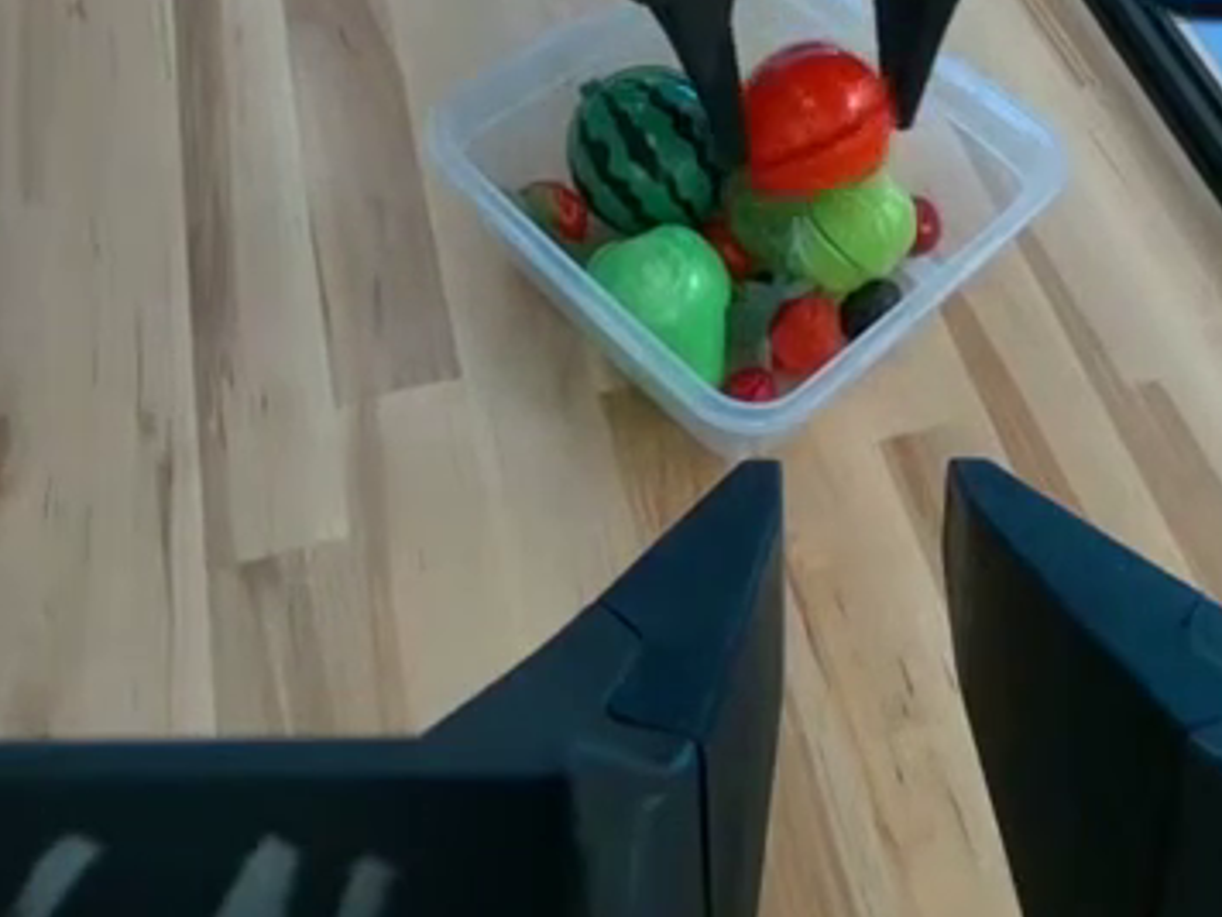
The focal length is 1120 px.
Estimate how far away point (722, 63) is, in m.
0.352
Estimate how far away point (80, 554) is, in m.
0.348
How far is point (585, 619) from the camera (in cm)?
7.2
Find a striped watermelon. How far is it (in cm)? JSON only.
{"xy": [640, 139], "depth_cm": 39.3}
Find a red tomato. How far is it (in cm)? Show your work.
Pixel: (815, 94)
Edge pixels: (814, 42), (822, 190)
Apparent span = sqrt((822 - 814)**2 + (190 - 42)**2) = 148 px
True span ~ 5.0 cm
Distance = focal length * true span / apparent span = 1120 * 5.0 / 148 = 37.8 cm
